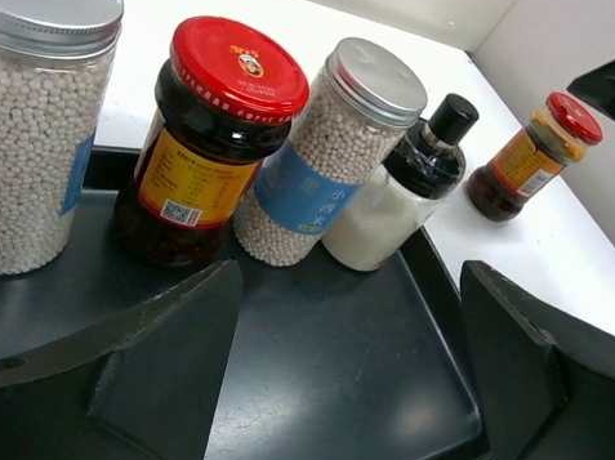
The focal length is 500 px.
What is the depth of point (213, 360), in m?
0.126
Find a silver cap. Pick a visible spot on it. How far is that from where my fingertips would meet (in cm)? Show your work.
Where the fingertips would meet: pixel (348, 272), depth: about 14.9 cm
Silver cap: pixel (369, 76), depth: about 25.5 cm
Forward = object depth - fingertip depth = 25.5 - 14.9 = 10.6 cm
Right of the fingertips: about 0.7 cm
Down from the fingertips: about -8.7 cm
Distance = sqrt(forward^2 + right^2 + down^2) = sqrt(10.6^2 + 0.7^2 + (-8.7)^2) = 13.7 cm
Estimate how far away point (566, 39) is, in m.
0.780
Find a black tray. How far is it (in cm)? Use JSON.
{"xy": [350, 415], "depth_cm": 30.1}
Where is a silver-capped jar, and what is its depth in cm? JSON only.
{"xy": [40, 1], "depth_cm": 16.3}
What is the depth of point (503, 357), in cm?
10.2
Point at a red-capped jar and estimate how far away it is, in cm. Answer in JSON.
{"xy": [232, 89], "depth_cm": 21.2}
